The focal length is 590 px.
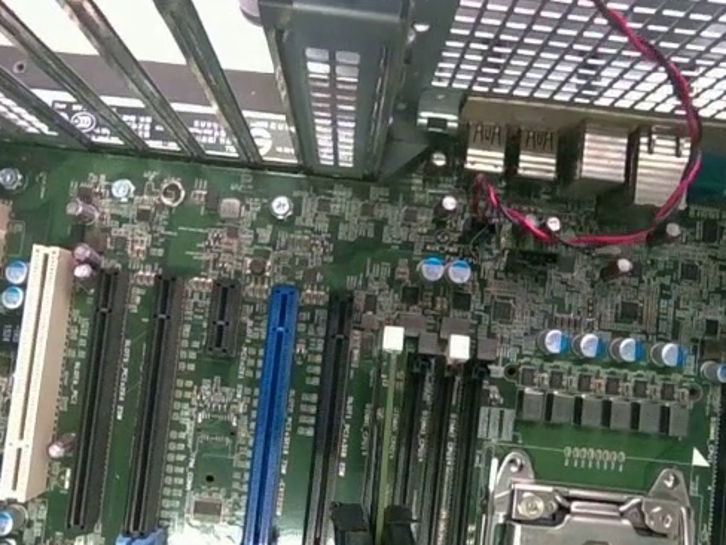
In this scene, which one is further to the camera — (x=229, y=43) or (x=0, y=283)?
(x=0, y=283)

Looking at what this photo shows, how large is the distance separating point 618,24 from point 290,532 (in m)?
0.179

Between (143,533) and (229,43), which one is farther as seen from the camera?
(143,533)

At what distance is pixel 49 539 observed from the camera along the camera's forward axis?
19.7cm

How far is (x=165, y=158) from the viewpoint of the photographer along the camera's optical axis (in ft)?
0.702

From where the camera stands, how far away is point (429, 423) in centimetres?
20.6

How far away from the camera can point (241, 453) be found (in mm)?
203

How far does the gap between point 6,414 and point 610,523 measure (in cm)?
21.6

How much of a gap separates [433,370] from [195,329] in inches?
3.39

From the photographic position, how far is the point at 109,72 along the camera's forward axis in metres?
0.148

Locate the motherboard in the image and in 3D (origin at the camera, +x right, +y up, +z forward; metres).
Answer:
(570, 300), at (0.075, -0.010, 0.214)

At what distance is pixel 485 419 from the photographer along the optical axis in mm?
208

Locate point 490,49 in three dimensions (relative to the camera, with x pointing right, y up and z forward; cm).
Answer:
(3.3, 5.8, 15.7)

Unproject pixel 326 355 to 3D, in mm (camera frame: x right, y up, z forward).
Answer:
(-13, -29, 206)

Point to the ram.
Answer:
[386, 431]

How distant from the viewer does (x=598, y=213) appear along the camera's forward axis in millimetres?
215

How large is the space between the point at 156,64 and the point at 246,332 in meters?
0.099

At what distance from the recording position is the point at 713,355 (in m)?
0.214
